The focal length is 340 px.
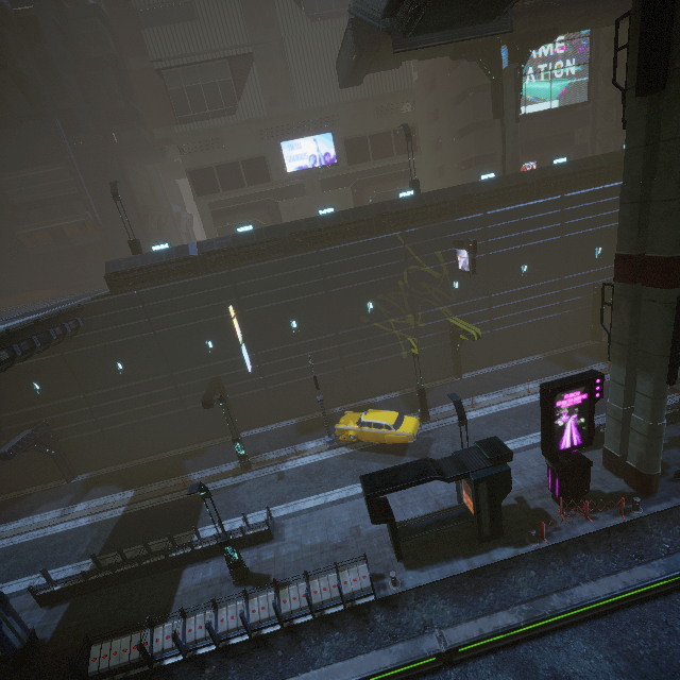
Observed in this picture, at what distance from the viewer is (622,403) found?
14.5m

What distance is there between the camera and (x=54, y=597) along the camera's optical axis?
15461 mm

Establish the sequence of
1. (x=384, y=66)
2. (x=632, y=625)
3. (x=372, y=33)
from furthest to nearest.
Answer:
(x=384, y=66) → (x=372, y=33) → (x=632, y=625)

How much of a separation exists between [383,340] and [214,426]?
14.4 m

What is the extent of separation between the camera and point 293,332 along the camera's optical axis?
2450cm

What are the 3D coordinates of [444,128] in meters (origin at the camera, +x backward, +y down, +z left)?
(-37.12, -23.15, -11.43)

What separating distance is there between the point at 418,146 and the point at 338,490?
113 ft

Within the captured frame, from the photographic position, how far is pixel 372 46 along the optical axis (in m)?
20.1

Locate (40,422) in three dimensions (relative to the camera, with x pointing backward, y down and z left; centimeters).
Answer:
(-2305, 558, 2027)

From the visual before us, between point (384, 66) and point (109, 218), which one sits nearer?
point (384, 66)

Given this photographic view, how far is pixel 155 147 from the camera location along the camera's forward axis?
115 feet

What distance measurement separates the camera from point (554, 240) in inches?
992

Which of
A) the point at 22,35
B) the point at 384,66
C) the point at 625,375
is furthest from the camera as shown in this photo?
the point at 22,35

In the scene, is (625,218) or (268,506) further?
(268,506)

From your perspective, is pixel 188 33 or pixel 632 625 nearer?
pixel 632 625

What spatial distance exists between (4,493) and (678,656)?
37879 millimetres

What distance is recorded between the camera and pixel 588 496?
1507 centimetres

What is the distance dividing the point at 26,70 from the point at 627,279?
44039 mm

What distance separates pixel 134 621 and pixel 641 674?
18080mm

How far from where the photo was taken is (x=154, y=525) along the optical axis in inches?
741

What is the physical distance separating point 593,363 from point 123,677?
3106 cm

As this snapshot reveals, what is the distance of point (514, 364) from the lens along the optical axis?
27188 mm

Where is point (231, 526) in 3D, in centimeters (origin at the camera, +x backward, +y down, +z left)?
(-1764, 967, 565)
